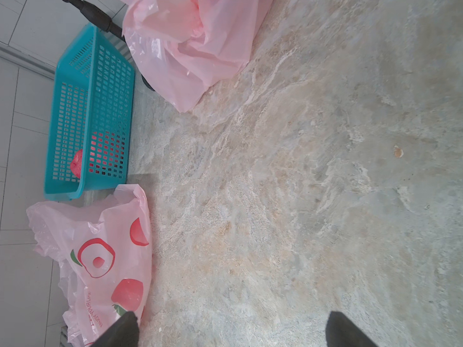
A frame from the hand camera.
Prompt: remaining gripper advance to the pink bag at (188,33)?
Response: Approx. 0.259 m.

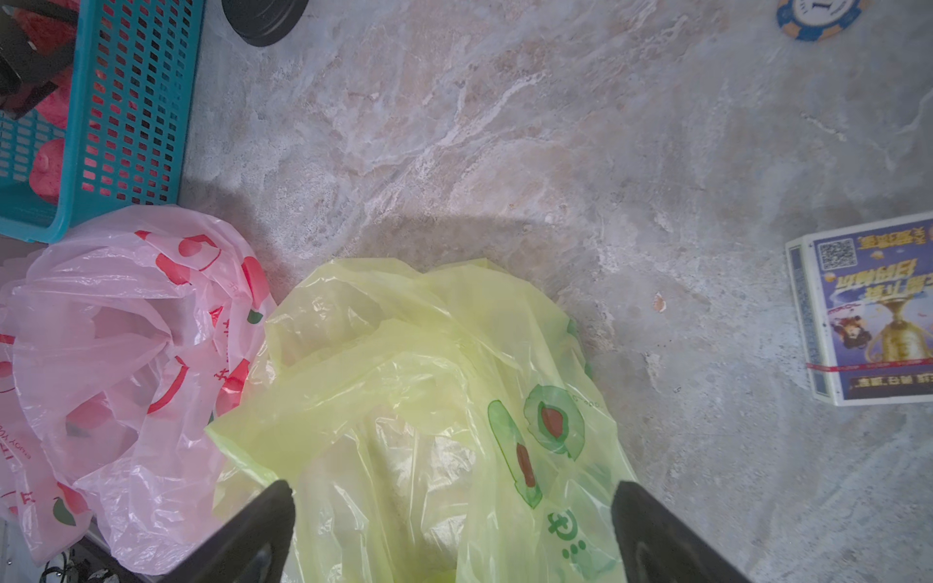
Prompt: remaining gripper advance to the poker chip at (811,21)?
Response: Approx. 0.188 m.

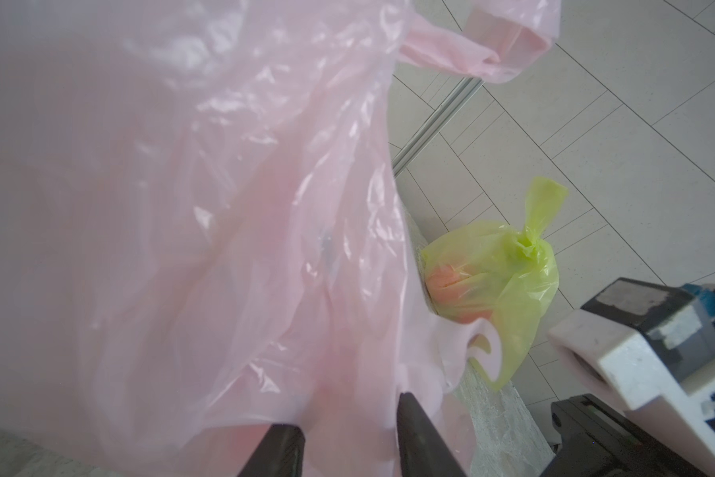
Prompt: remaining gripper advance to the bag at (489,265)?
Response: Approx. 0.337 m.

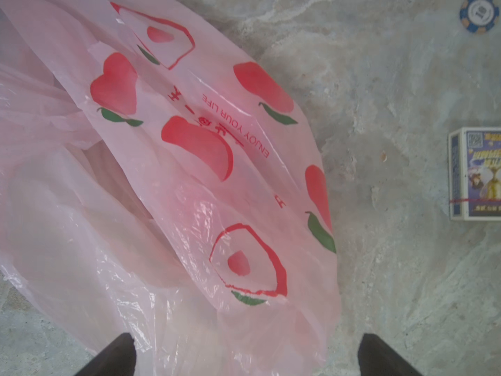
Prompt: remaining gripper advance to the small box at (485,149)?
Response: Approx. 0.178 m.

